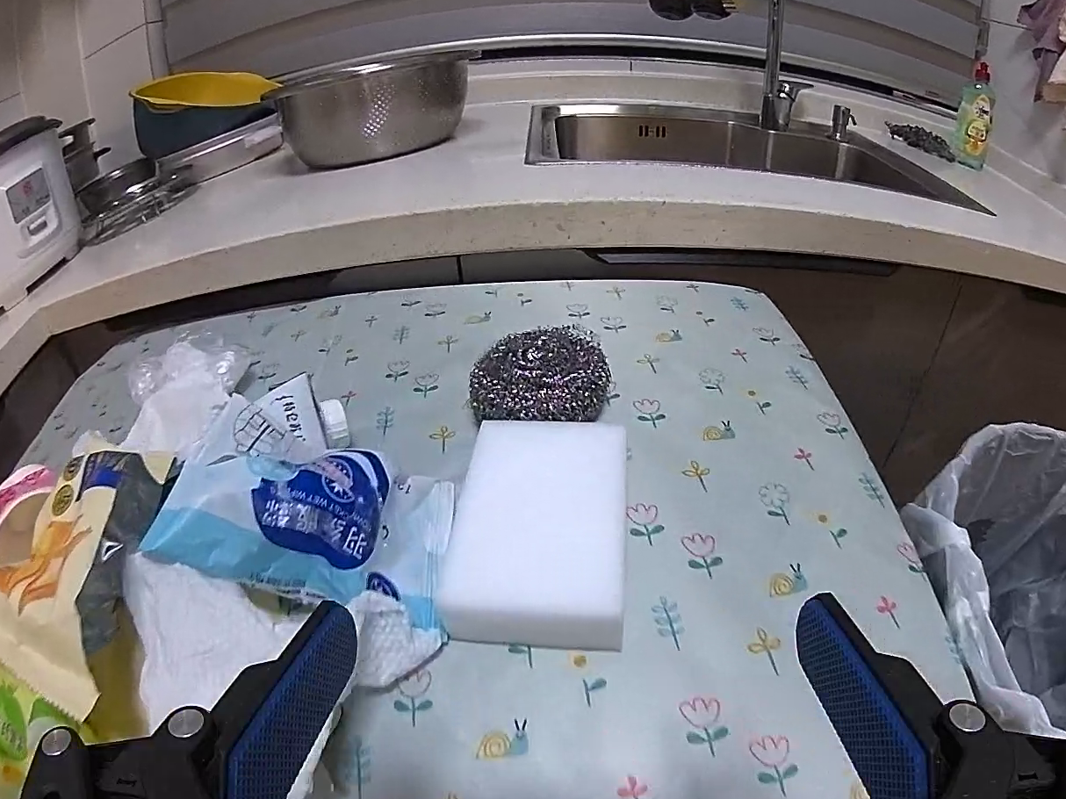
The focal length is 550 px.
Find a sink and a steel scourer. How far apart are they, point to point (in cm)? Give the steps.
Sink: pixel (744, 146), depth ≈ 76.7 cm
Steel scourer: pixel (537, 378), depth ≈ 27.5 cm
Difference in the image plane ≈ 55.4 cm
Depth difference = 76.7 − 27.5 = 49.2 cm
Distance = √(difference in the image plane² + depth difference²) = √(55.4² + 49.2²) = 74.1 cm
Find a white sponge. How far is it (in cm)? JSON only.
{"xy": [542, 532], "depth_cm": 20.8}
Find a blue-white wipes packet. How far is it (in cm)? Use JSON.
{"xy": [296, 523], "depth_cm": 18.4}
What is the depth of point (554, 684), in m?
0.193
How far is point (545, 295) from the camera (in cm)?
40.7
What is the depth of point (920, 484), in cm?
67.6
